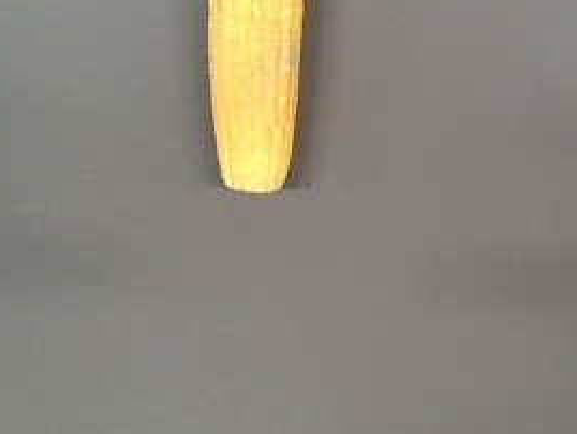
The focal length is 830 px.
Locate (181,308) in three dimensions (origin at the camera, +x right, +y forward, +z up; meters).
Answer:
(-0.066, 0.541, -0.057)

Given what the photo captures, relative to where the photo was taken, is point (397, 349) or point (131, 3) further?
point (397, 349)

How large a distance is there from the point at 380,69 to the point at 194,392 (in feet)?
0.798

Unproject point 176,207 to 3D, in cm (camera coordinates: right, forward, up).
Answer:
(-6.6, 51.9, 0.6)

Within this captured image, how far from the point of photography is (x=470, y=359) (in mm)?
530

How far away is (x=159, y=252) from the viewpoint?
530mm

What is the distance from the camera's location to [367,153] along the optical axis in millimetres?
495

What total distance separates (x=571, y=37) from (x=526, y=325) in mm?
183

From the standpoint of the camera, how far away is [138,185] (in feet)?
1.697

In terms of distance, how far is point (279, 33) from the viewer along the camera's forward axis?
43.9 centimetres

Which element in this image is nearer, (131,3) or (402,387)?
(131,3)

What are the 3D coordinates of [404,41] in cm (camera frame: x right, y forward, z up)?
(6.7, 47.1, 10.1)

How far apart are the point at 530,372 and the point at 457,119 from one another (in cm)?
17.5

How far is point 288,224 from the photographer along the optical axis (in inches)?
20.26

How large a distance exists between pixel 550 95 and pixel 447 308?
5.81 inches

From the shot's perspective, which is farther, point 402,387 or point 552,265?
point 402,387

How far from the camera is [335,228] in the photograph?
512mm

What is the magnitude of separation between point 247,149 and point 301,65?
0.062 meters

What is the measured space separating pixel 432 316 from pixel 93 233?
217 mm

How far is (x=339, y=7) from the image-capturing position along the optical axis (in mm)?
470

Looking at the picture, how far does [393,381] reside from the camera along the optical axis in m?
0.541
